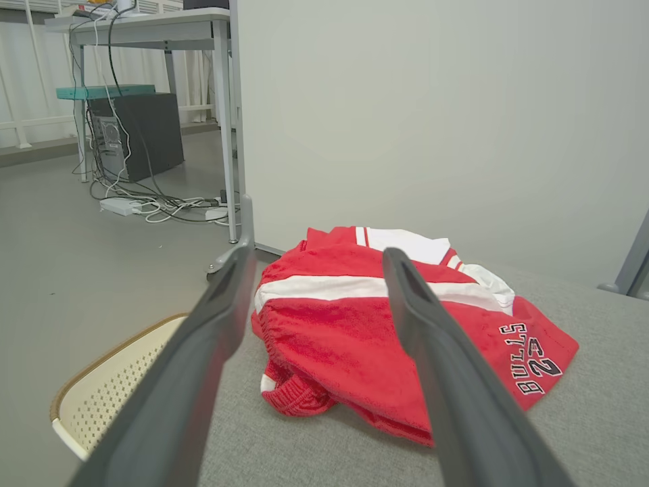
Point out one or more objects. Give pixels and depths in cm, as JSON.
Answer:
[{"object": "garment", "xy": [336, 331], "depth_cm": 27.4}]

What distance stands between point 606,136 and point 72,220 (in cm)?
177.9

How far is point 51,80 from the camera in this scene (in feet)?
6.352

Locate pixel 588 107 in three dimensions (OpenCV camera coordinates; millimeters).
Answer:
(491, -252, 587)

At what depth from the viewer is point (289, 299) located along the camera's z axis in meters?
0.282

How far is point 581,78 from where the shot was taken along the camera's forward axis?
0.576 m

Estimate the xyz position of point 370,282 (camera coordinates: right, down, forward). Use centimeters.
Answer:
(4.2, 3.6, 30.5)

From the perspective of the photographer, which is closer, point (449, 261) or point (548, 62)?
point (449, 261)

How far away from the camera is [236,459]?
0.232m

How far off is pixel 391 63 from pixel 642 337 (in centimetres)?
65.2

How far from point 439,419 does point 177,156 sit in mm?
2213

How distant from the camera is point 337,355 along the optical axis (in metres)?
0.253

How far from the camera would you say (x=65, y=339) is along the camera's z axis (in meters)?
0.796

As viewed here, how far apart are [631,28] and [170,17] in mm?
1113

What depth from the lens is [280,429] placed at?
250 millimetres

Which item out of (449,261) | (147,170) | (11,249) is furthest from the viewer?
(147,170)

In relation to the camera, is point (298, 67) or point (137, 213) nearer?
point (298, 67)

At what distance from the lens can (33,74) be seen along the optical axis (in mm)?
1885
